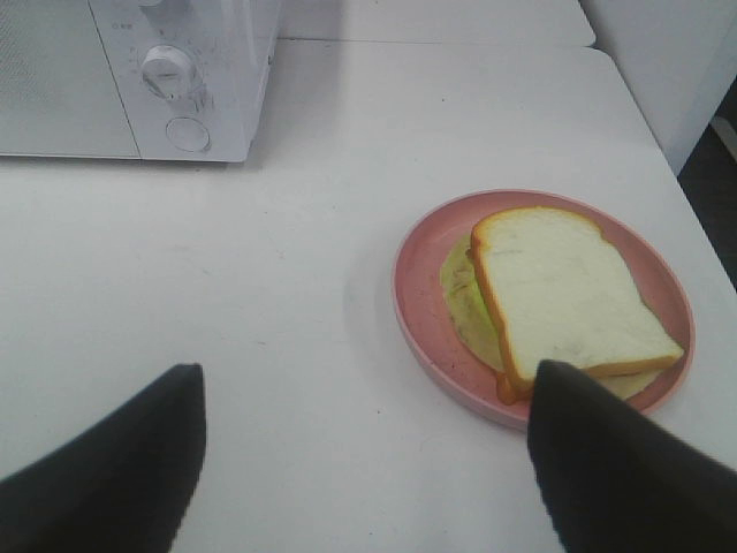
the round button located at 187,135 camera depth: 0.490 m.
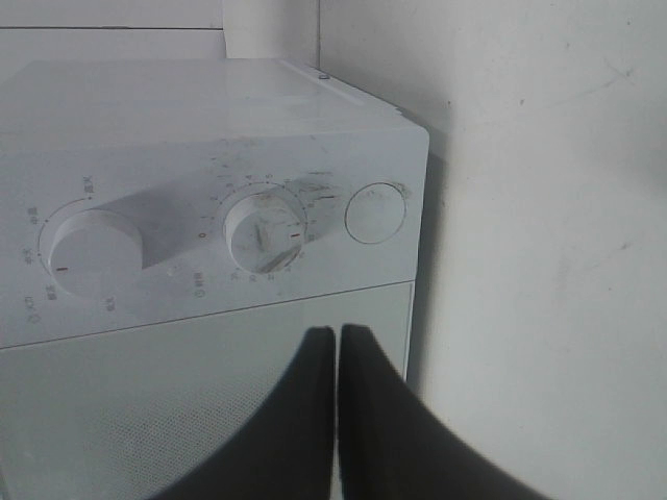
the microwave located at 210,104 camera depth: 0.306 m.
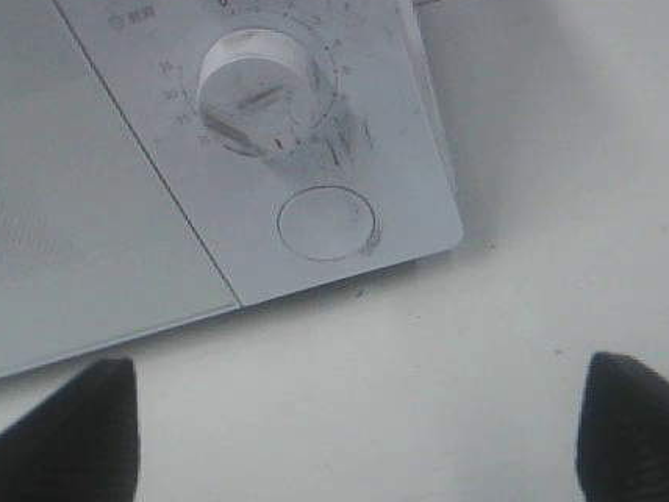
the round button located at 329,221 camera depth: 0.284 m.
